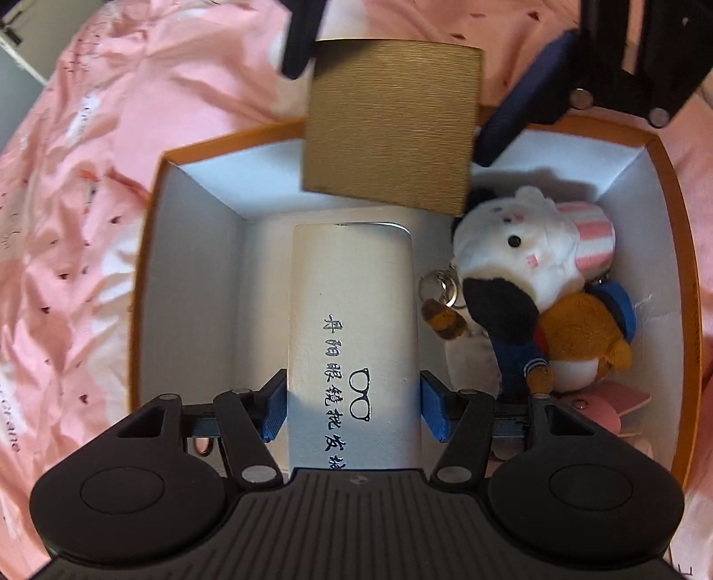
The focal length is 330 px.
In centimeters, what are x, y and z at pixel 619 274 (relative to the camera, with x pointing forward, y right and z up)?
(14.9, 15.2, 1.4)

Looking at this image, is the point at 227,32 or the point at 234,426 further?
the point at 227,32

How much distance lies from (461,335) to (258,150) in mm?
150

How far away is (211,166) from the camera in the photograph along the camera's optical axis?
0.181m

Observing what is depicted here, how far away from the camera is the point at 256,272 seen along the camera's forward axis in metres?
0.249

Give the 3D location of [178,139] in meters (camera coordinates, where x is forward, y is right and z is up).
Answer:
(0.238, -0.158, 0.139)

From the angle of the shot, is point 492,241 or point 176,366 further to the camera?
point 176,366

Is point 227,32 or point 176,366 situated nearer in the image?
point 176,366

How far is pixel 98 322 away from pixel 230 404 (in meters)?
0.252

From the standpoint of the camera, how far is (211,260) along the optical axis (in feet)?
0.762

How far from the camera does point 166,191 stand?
180 mm

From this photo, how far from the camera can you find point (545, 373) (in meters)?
0.134

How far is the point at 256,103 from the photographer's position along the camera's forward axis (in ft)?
0.738

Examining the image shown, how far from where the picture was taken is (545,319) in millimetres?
149

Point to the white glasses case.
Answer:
(354,330)

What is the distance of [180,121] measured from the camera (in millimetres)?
230

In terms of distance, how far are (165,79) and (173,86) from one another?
2.0cm

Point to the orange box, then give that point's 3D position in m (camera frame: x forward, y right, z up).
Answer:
(147, 277), at (0.170, -0.125, 0.012)

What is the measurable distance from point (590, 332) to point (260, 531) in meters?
0.160
